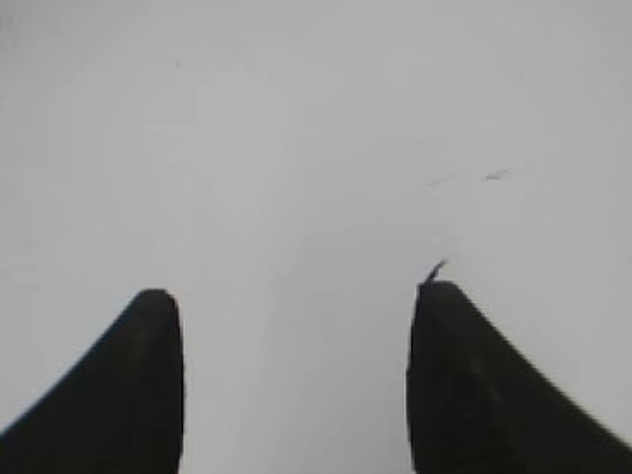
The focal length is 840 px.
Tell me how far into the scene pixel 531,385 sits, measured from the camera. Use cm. 9.3 cm
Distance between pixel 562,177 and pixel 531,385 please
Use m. 0.311 m
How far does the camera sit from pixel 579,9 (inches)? 17.2 in
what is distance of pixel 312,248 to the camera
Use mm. 365 mm
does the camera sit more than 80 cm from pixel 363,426 nope
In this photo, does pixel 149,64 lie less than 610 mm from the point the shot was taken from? yep
